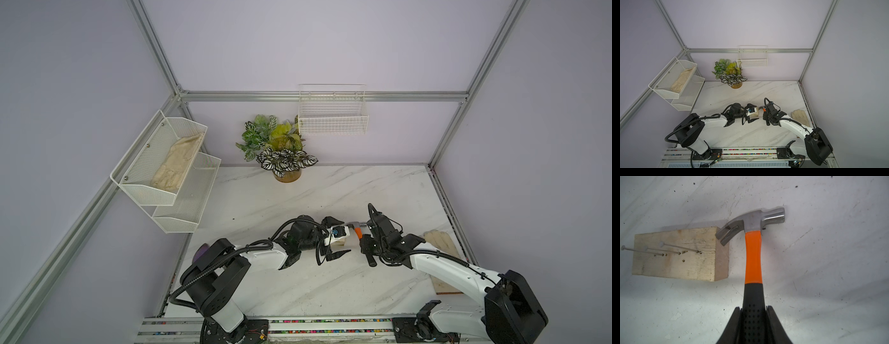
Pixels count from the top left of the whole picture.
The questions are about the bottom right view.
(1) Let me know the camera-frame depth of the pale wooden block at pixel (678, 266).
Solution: The camera sees the pale wooden block at pixel (678, 266) at a depth of 0.163 m.
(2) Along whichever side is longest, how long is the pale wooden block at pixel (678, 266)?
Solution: A ruler laid along the pale wooden block at pixel (678, 266) would read about 0.163 m.
